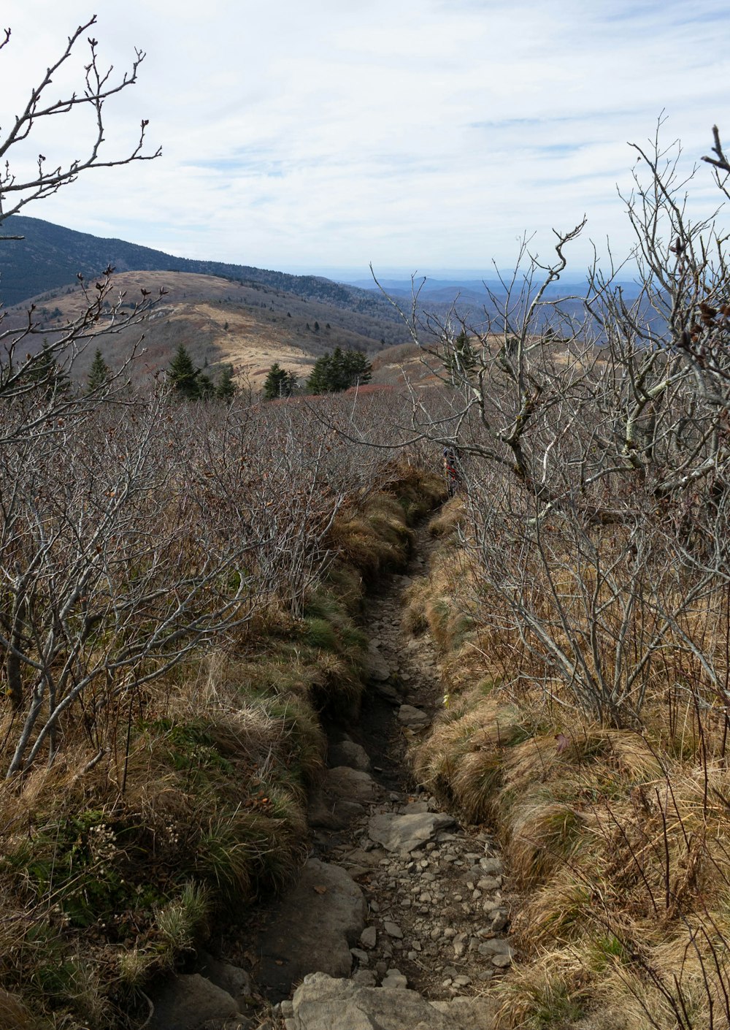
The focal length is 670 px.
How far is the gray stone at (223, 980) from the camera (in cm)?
302.5
